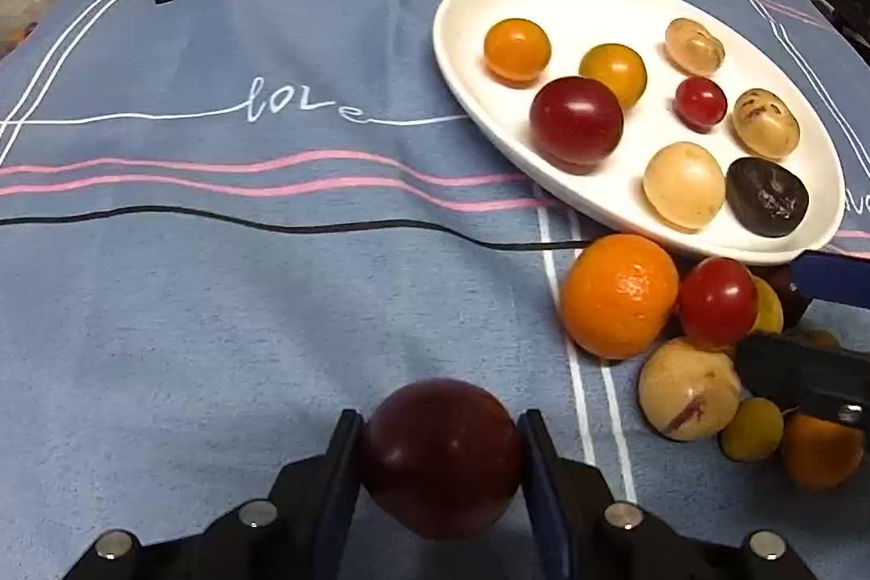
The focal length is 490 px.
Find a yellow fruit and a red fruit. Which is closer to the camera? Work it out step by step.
Yellow fruit: at (753, 436), depth ≈ 15.3 cm
Red fruit: at (440, 443), depth ≈ 9.7 cm
Comparison: 9.7 < 15.3
Closer: red fruit
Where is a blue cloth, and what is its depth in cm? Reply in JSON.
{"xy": [43, 389], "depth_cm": 14.4}
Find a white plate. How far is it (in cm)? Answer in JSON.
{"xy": [583, 8], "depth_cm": 29.0}
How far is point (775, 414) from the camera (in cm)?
15.4
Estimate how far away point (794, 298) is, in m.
0.178
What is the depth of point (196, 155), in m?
0.205
